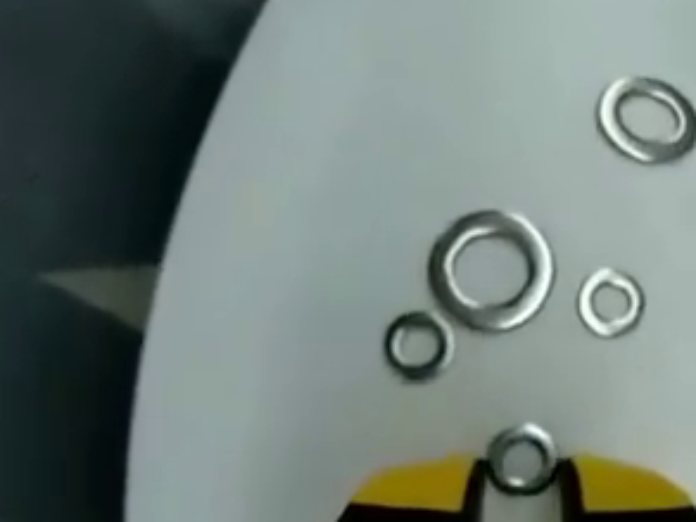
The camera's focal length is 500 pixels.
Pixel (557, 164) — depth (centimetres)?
Roughly 14.5 centimetres.
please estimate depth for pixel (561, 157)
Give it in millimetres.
It's 146 millimetres away.
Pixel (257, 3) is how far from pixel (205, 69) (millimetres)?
Roughly 46 millimetres in a straight line.
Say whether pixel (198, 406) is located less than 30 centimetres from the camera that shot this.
Yes.
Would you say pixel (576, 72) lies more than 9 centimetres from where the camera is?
Yes.
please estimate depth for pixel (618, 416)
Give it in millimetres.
About 114 millimetres from the camera.
